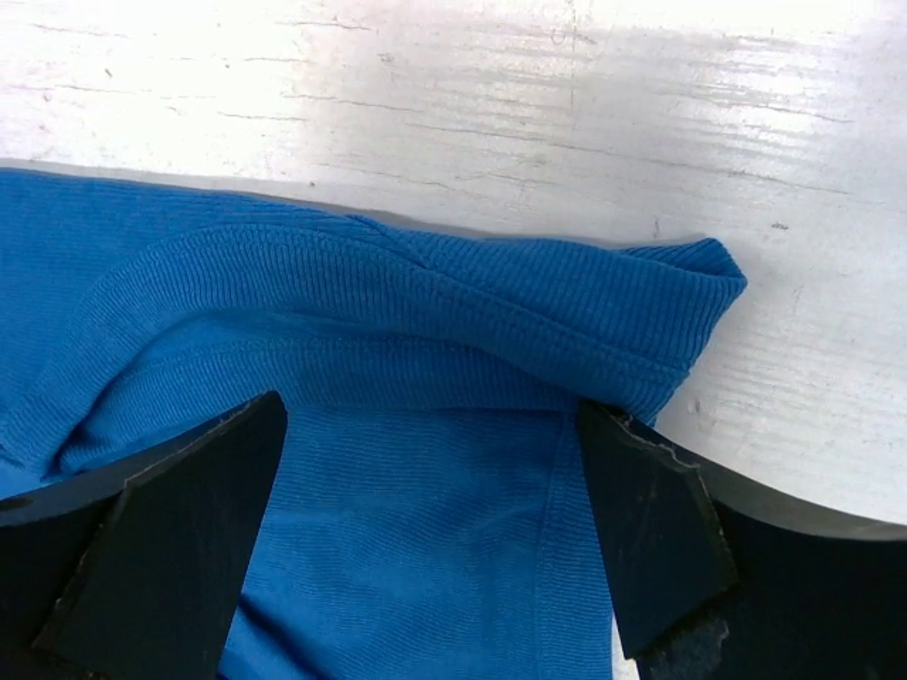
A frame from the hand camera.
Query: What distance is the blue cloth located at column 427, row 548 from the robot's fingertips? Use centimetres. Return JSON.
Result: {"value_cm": 5.7}
